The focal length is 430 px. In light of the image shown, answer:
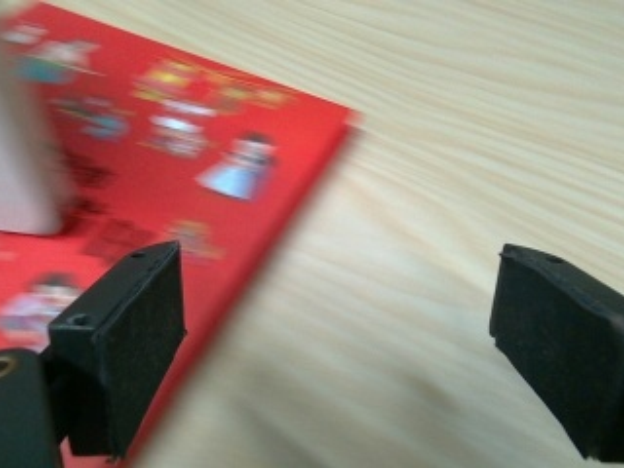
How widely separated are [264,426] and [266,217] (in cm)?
6.1

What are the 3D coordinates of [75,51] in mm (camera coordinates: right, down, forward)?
(-103, -79, 179)

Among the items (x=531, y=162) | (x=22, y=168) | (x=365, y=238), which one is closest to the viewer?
(x=22, y=168)

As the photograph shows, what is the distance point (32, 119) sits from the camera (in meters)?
0.112

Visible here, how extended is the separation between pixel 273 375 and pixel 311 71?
137mm

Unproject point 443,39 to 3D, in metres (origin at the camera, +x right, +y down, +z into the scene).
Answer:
(0.064, -0.095, 0.209)

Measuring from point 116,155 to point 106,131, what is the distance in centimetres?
1.3

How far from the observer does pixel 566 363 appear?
0.234 feet

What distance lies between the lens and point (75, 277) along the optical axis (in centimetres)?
12.0

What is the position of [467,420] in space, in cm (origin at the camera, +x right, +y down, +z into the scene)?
(4.1, 5.0, 11.4)

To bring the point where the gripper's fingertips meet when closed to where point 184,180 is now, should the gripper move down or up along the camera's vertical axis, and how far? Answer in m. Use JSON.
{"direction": "up", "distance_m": 0.024}

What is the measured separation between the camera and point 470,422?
0.374 feet

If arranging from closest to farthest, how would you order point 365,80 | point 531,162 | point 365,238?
point 365,238 < point 531,162 < point 365,80

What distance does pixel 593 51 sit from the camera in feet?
0.677

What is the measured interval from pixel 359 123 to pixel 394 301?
0.260 ft

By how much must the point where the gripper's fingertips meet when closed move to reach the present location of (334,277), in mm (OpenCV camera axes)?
(3, 8, 24)

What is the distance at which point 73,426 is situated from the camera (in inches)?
2.38

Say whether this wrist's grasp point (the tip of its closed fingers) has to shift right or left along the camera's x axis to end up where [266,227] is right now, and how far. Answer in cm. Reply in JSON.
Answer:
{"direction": "left", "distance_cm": 1.9}

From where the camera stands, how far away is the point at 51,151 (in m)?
0.147

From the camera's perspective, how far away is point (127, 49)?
18.0 cm

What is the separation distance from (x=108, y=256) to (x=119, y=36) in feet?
0.383

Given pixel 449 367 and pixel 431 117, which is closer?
pixel 449 367

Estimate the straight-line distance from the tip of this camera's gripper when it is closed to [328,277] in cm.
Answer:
2.5

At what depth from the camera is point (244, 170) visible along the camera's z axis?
14.4 cm

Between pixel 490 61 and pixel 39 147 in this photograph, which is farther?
pixel 490 61

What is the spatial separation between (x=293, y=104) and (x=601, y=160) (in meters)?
0.122
